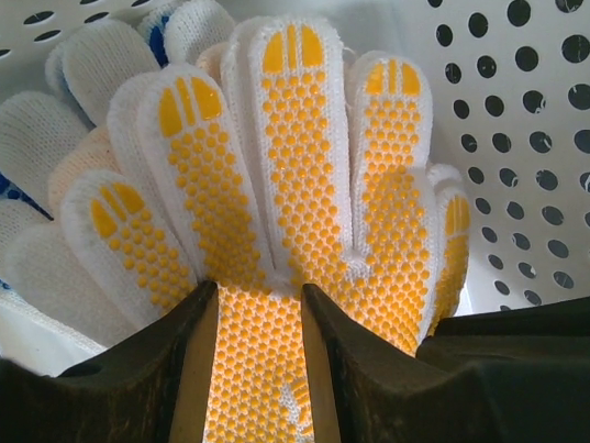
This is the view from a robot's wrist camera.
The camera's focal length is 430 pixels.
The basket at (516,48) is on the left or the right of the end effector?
Right.
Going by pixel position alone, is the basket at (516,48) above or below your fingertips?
Above.
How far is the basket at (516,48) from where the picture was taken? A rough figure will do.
141 millimetres.
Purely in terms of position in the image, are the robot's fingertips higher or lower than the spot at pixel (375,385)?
Higher.
